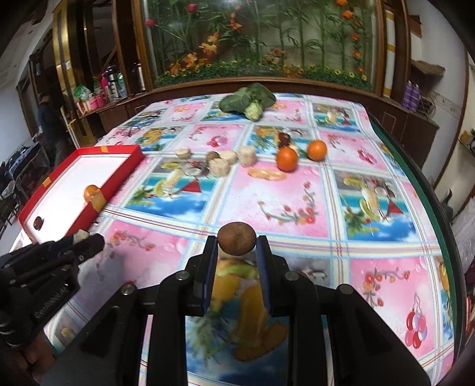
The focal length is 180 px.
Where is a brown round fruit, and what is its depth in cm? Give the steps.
Pixel: (236, 237)
Opposite edges: (229, 223), (245, 254)
Apparent size = sqrt((245 - 229)^2 + (254 - 223)^2) = 35 px
Physical size ≈ 2.3 cm
Depth = focal length * physical size / apparent size = 180 * 2.3 / 35 = 11.8 cm
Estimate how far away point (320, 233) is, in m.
0.175
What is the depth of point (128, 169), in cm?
27.8
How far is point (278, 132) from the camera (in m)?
0.347
